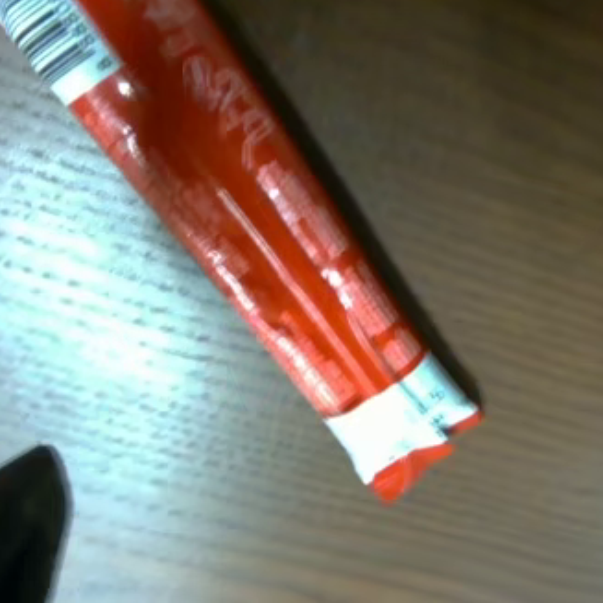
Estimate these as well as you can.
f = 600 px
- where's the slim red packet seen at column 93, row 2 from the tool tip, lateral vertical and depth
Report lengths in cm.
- left: 4.0 cm, up: 7.0 cm, forward: 3.5 cm
